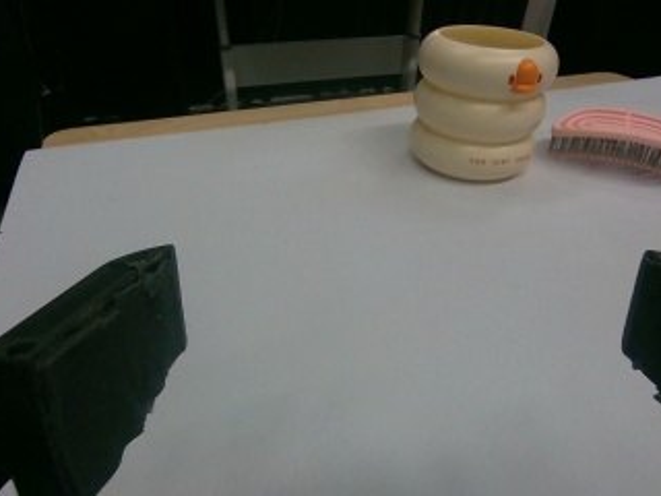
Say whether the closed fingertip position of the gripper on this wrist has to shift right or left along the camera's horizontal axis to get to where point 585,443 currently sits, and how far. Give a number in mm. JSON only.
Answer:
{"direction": "right", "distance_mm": 86}

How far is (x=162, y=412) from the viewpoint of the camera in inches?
7.41

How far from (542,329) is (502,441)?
0.07 metres

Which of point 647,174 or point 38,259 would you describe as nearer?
point 38,259

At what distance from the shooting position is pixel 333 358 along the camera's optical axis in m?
0.21

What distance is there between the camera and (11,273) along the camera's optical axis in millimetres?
259

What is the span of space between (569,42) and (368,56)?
2.428 feet

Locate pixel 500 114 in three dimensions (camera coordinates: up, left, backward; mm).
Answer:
(95, -121, -311)

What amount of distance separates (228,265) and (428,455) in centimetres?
15.2

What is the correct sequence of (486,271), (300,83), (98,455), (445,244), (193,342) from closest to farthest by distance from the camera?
1. (98,455)
2. (193,342)
3. (486,271)
4. (445,244)
5. (300,83)

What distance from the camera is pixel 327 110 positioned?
525 millimetres

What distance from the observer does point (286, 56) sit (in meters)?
1.72

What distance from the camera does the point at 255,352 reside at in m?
0.21

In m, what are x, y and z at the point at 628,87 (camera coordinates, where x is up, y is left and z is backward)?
(0.213, -0.396, -0.565)

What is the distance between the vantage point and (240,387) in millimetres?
198

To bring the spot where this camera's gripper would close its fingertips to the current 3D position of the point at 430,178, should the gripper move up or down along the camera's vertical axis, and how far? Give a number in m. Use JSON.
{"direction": "up", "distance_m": 0.063}

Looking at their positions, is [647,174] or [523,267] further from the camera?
[647,174]

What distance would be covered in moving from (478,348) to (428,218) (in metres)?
0.12

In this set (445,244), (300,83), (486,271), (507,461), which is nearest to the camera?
(507,461)

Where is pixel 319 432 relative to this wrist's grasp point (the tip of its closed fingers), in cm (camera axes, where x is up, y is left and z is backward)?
(-6.6, 2.2, -6.7)

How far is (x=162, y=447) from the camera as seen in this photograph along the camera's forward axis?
17.6 centimetres

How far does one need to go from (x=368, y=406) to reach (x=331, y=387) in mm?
18

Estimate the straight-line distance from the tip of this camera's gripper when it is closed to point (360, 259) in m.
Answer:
0.16

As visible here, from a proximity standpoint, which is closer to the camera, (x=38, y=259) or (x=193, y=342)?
(x=193, y=342)

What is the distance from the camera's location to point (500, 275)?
0.26 metres

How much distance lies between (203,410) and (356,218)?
162 millimetres

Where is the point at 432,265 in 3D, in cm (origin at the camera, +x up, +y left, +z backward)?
(-1.1, -6.1, -26.5)
